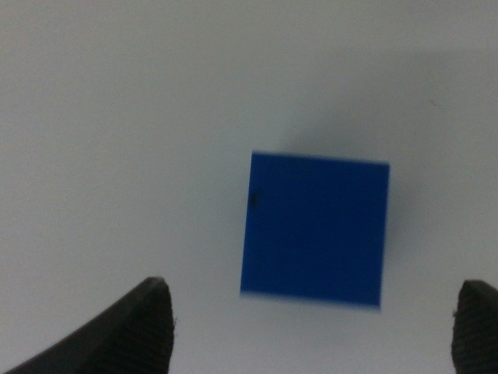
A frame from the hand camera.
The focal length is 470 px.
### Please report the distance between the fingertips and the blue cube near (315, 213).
2.1 in

